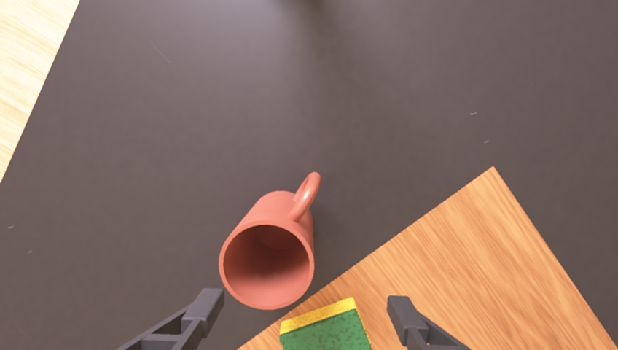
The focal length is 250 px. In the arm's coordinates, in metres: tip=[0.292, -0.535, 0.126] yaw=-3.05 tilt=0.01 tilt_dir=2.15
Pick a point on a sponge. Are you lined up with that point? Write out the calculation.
Sponge: at (326, 329)
Where the gripper would land: (308, 199)
Offset right in the picture ≈ 0.024 m
Offset up in the picture ≈ -0.132 m
Picture right, in the arm's axes = (cos(yaw), sin(yaw)) = (cos(-3.05), sin(-3.05)) = (-0.996, -0.091)
Picture up, in the arm's axes = (-sin(yaw), cos(yaw)) = (0.091, -0.996)
Move = offset right * picture right + offset up * picture up = 0.024 * (-0.996, -0.091) + (-0.132) * (0.091, -0.996) = (-0.036, 0.129) m
Goal = tip + move = (0.292, -0.535) + (-0.036, 0.129) = (0.256, -0.406) m
Length of the move = sqrt((-0.036)^2 + 0.129^2) = 0.134 m
Lined up (within 0.02 m)? 0.134 >= 0.02, so no
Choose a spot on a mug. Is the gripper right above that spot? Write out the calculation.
Mug: at (272, 251)
Where the gripper would land: (308, 199)
Offset right in the picture ≈ -0.036 m
Offset up in the picture ≈ -0.055 m
Picture right, in the arm's axes = (cos(yaw), sin(yaw)) = (cos(-3.05), sin(-3.05)) = (-0.996, -0.091)
Picture up, in the arm's axes = (-sin(yaw), cos(yaw)) = (0.091, -0.996)
Move = offset right * picture right + offset up * picture up = -0.036 * (-0.996, -0.091) + (-0.055) * (0.091, -0.996) = (0.031, 0.058) m
Goal = tip + move = (0.292, -0.535) + (0.031, 0.058) = (0.323, -0.477) m
Length of the move = sqrt(0.031^2 + 0.058^2) = 0.066 m
Lined up (within 0.02 m)? 0.066 >= 0.02, so no
